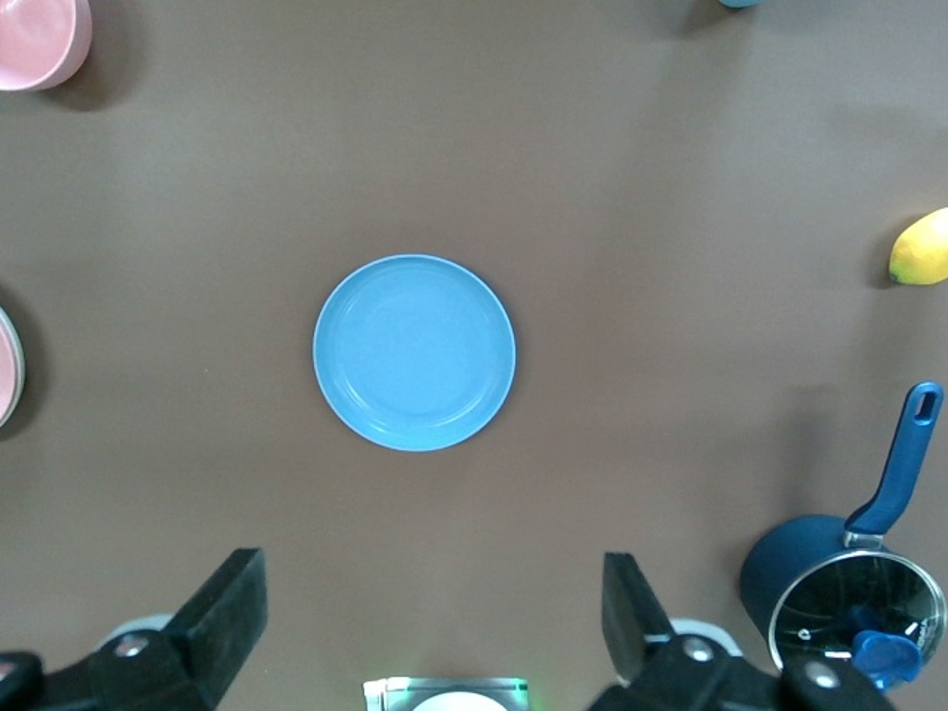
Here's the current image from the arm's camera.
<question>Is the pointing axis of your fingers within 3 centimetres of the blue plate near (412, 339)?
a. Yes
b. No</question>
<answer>b. No</answer>
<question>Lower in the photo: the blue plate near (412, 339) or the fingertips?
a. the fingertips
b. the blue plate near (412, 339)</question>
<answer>a. the fingertips</answer>
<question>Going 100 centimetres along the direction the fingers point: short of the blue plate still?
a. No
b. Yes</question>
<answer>a. No</answer>
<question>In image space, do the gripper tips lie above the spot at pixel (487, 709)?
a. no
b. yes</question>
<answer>b. yes</answer>
